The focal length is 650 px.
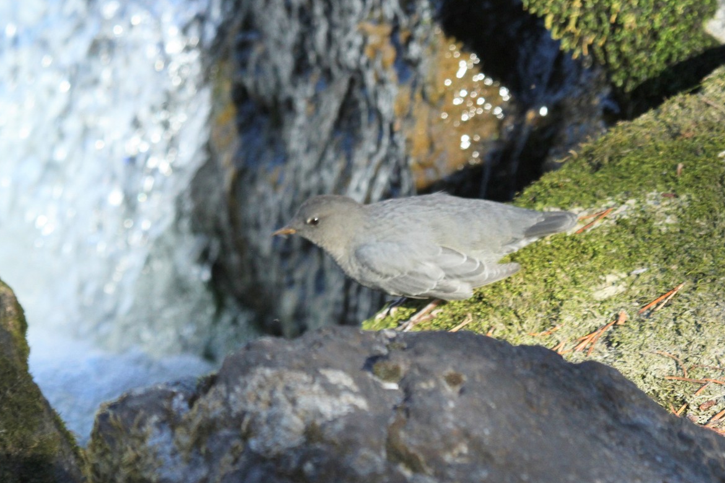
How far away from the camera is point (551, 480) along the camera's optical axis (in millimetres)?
1898

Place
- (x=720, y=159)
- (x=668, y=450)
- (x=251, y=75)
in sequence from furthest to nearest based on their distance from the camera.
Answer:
1. (x=251, y=75)
2. (x=720, y=159)
3. (x=668, y=450)

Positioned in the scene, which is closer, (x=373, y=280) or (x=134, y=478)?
(x=134, y=478)

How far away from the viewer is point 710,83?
14.8 feet

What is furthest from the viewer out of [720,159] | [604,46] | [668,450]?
[604,46]

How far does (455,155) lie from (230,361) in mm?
4800

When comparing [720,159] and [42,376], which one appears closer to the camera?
[720,159]

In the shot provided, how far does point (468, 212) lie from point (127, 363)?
17.6ft

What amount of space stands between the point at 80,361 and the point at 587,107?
618cm

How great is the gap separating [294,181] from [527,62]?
9.51 feet

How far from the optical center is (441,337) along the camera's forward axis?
2325 millimetres

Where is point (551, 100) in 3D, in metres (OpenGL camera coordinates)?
(1.80, 1.34, -6.20)

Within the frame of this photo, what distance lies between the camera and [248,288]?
823cm

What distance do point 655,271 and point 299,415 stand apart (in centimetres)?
227

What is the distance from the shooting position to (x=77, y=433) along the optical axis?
621cm

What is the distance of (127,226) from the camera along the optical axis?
8.25 metres

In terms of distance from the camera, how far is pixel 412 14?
6.69 metres

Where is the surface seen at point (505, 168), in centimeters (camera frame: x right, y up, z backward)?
(142, 72, -646)

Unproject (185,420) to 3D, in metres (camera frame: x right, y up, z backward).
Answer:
(-0.58, -0.59, -2.15)

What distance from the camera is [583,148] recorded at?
464 cm

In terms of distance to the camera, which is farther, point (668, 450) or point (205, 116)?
point (205, 116)

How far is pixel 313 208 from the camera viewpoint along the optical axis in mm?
4171

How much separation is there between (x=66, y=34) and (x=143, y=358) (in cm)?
413
